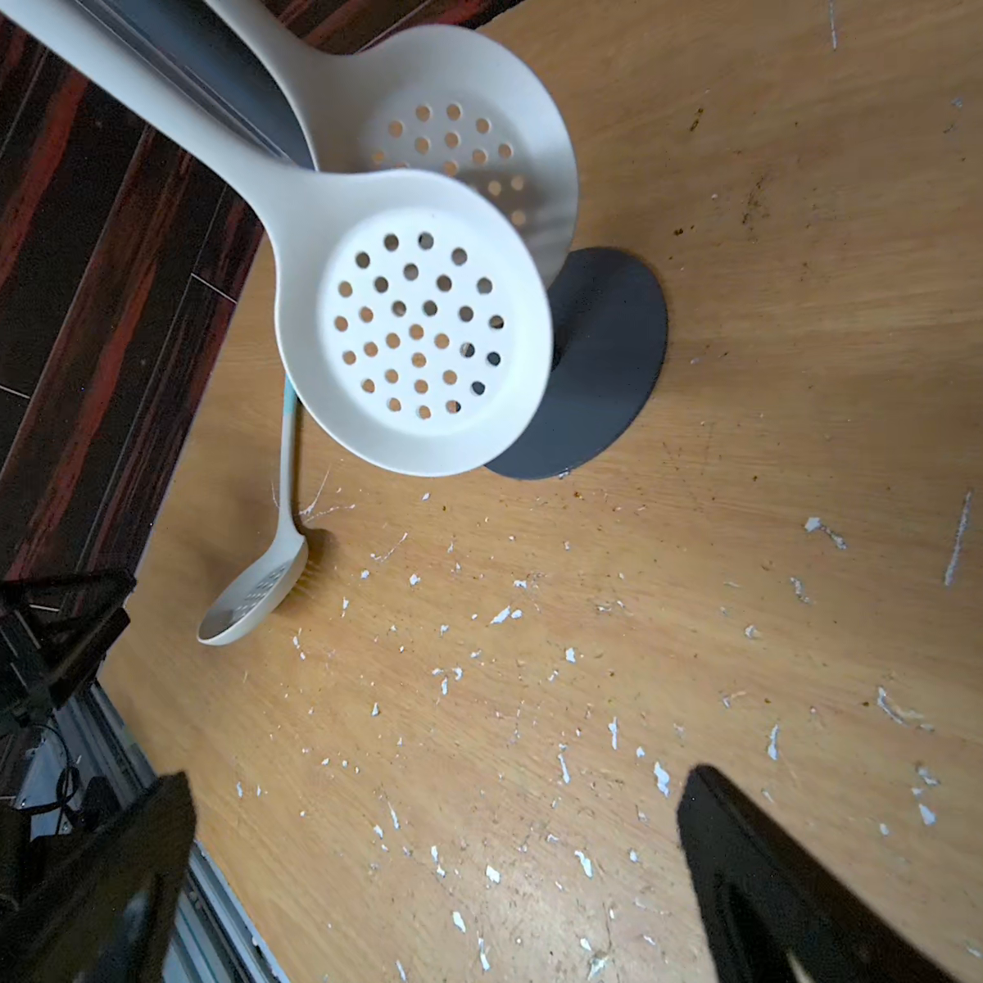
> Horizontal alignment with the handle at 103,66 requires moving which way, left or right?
Left.
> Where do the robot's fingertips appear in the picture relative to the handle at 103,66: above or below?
Below.
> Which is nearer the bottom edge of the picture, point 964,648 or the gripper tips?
The gripper tips.
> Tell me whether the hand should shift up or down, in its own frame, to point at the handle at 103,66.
Up.
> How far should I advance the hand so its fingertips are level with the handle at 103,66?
4.8 in.
